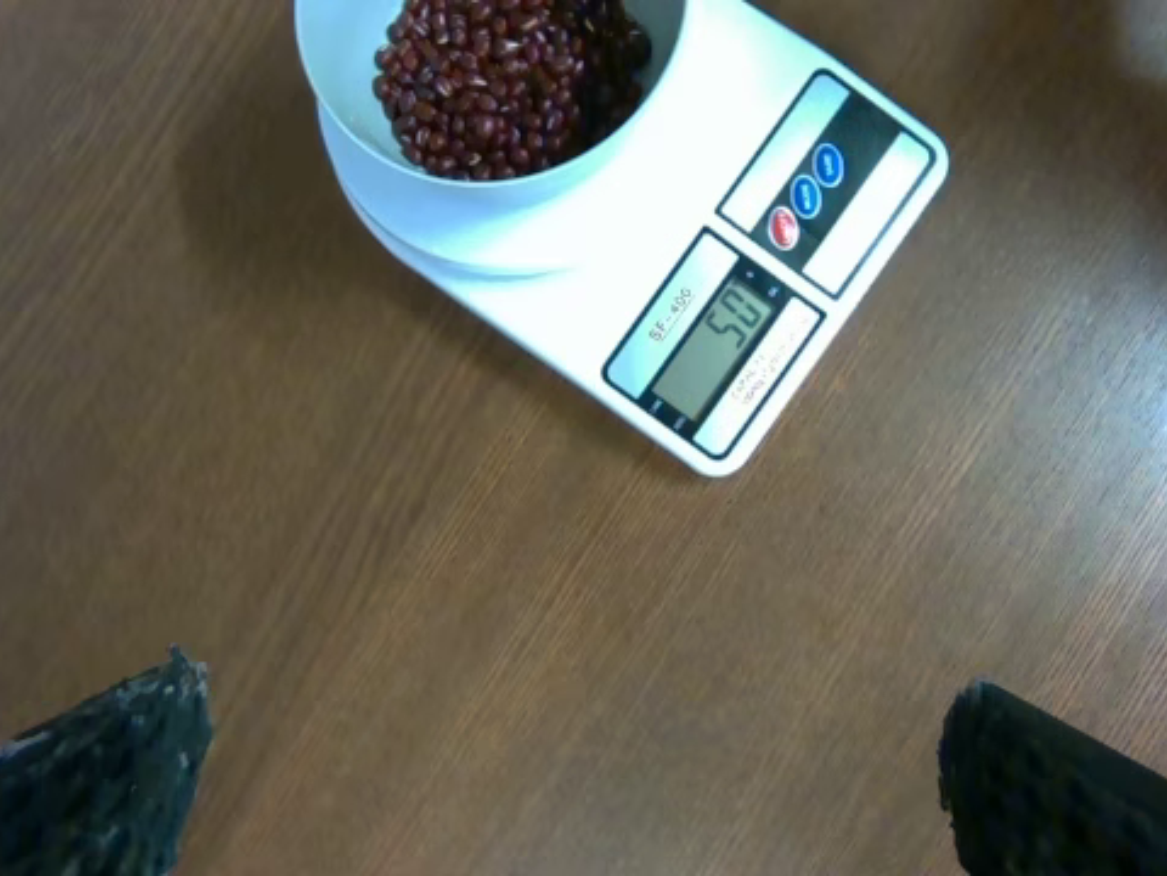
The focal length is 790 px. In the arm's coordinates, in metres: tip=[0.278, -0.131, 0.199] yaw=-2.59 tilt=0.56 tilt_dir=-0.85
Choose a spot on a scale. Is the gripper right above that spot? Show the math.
Scale: at (674, 276)
Where the gripper would land: (641, 580)
Error right in the image ~ 0.013 m
Error up in the image ~ 0.112 m
Image right, in the arm's axes = (cos(yaw), sin(yaw)) = (cos(-2.59), sin(-2.59)) = (-0.852, -0.524)
Image up, in the arm's axes = (-sin(yaw), cos(yaw)) = (0.524, -0.852)
Move = error right * image right + error up * image up = 0.013 * (-0.852, -0.524) + 0.112 * (0.524, -0.852) = (0.048, -0.102) m
Goal = tip + move = (0.278, -0.131) + (0.048, -0.102) = (0.326, -0.233) m
Length of the move = sqrt(0.048**2 + (-0.102)**2) = 0.113 m
Lined up (within 0.02 m)? 0.113 >= 0.02, so no
